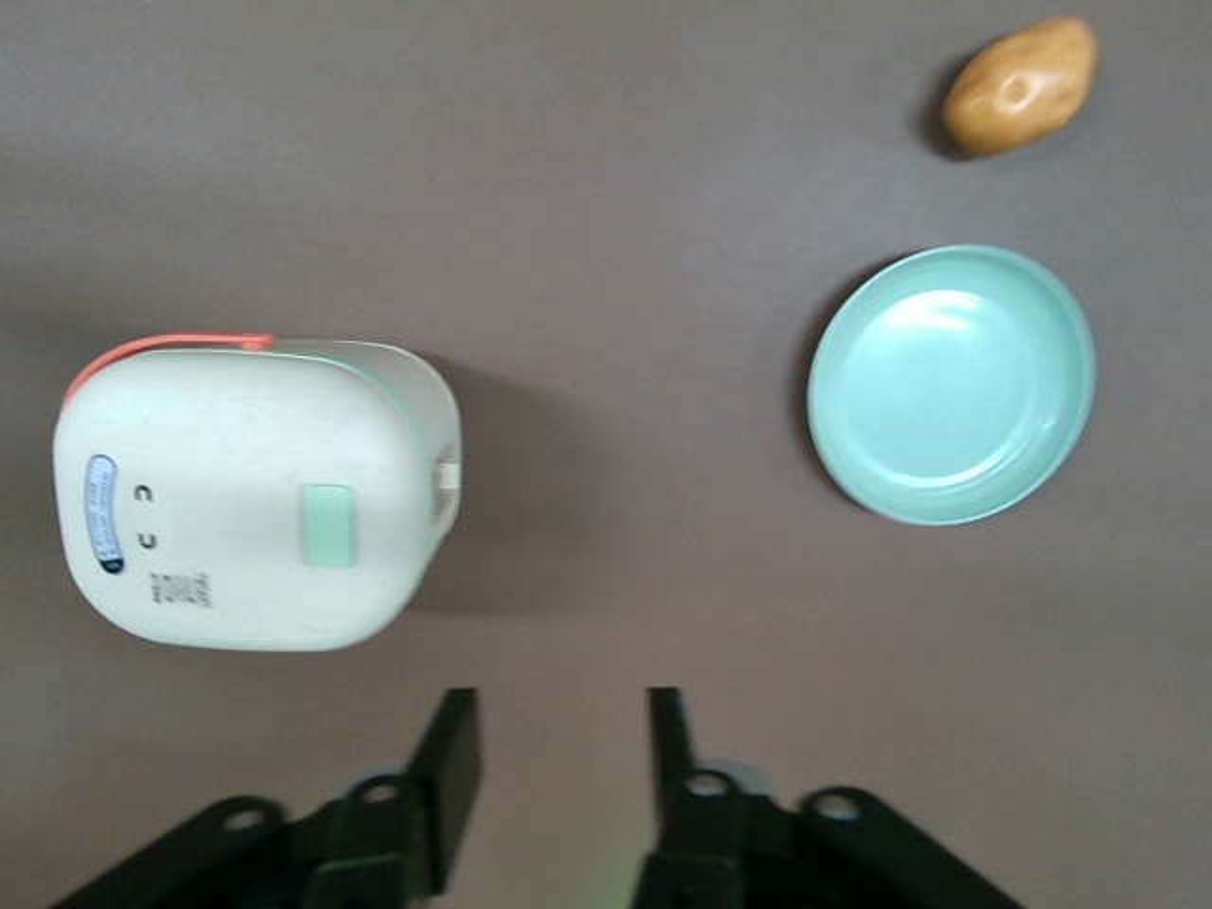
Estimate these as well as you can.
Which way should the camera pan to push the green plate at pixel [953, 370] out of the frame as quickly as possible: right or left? left
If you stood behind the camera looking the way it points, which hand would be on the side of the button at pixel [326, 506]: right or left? left
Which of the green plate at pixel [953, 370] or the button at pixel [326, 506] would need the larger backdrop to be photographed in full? the green plate
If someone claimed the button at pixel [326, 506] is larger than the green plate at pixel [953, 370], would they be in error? yes
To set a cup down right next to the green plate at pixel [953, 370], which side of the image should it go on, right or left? right
